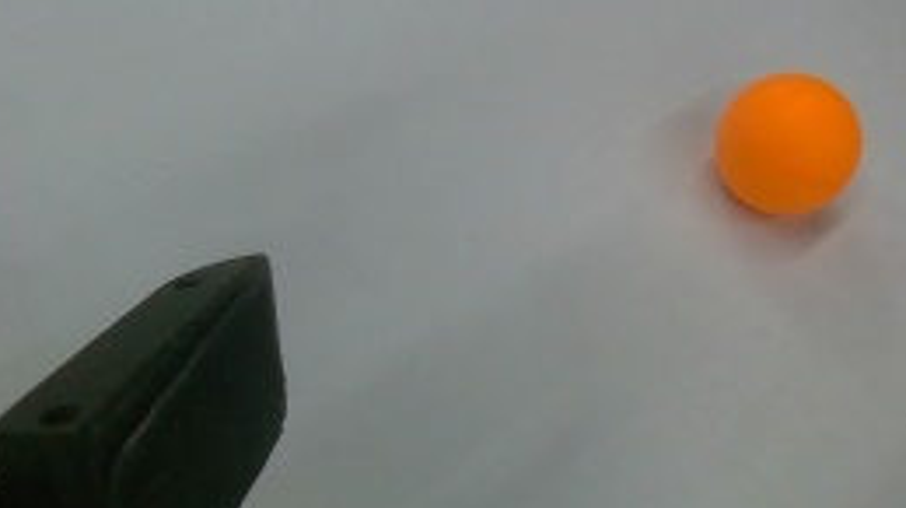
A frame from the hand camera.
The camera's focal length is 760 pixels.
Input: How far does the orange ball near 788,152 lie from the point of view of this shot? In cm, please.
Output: around 20.1 centimeters
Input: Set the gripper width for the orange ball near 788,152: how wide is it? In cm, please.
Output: around 3.7 centimeters
